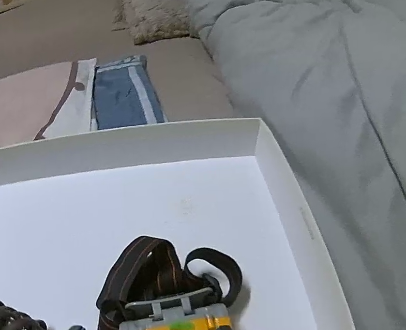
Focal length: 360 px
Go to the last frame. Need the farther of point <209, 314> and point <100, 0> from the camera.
point <100, 0>
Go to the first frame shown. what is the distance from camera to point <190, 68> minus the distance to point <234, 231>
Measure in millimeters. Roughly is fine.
258 mm
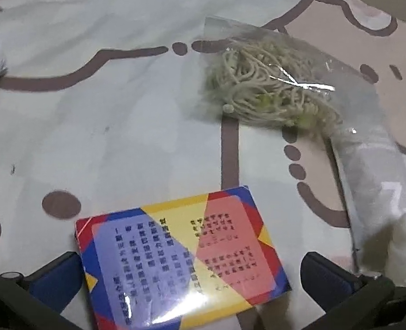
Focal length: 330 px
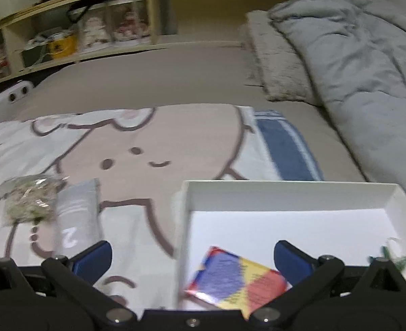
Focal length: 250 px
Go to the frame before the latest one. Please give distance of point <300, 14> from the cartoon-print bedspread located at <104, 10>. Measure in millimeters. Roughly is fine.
203 mm
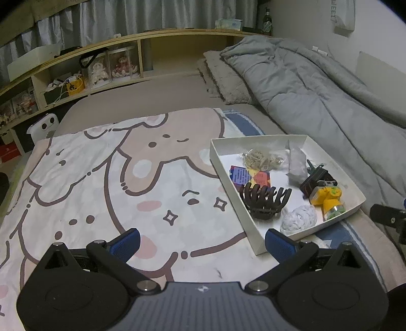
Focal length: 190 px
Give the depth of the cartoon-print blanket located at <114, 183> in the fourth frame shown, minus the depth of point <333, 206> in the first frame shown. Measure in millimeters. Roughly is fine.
113 mm
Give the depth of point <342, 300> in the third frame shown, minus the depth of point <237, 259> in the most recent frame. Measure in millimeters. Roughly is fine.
-237 mm
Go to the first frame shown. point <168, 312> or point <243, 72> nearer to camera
point <168, 312>
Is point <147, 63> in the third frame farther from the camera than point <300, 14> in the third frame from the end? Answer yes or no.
yes
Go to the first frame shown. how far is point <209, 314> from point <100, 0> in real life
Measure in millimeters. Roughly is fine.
879 mm
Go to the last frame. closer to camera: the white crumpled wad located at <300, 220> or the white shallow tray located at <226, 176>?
the white crumpled wad
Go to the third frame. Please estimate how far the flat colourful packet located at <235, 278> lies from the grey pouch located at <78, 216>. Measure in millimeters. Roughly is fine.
207 mm
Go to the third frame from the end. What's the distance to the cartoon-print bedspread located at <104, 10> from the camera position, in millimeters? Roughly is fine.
249 mm
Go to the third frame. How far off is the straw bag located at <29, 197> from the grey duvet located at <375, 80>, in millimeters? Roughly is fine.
661 mm
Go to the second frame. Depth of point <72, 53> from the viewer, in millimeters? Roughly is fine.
214 mm
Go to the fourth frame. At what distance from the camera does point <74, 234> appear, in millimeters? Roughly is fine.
301 mm
